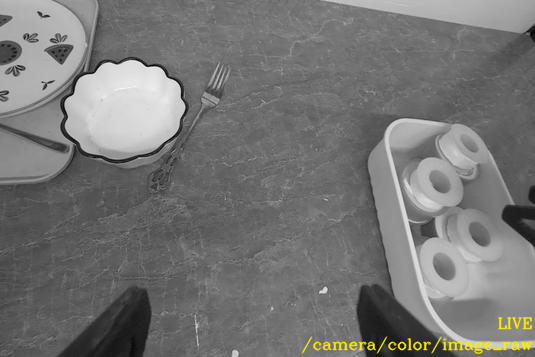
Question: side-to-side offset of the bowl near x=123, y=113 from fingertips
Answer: Close to 17.1 cm to the left.

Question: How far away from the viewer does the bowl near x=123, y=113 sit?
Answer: Looks like 35.9 cm.

